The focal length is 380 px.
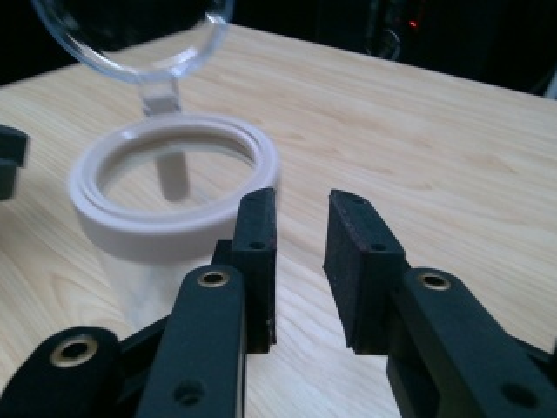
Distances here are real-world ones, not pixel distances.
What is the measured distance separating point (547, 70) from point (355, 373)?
1.681m

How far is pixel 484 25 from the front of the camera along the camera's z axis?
4.341ft

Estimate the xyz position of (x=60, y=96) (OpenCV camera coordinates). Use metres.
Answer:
(-0.242, -0.124, 0.412)

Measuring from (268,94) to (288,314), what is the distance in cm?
27.7

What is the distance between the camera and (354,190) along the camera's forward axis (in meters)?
0.282

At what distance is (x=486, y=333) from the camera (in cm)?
5.8

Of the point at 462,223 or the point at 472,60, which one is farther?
the point at 472,60

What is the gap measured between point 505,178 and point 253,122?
0.219m

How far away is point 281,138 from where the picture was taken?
339 mm

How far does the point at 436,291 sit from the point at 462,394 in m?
0.022

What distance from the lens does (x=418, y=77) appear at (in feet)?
1.475

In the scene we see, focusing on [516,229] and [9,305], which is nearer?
[9,305]

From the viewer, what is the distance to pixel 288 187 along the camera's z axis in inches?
11.24

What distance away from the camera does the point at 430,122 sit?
364 mm

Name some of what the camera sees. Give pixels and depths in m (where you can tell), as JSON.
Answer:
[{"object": "jar", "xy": [171, 201]}, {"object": "small empty gap shows", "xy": [301, 204], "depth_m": 0.270}]

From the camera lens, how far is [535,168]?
30.5 centimetres

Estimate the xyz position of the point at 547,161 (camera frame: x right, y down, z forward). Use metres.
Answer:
(0.222, -0.040, 0.314)

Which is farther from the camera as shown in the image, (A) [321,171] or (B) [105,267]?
(A) [321,171]
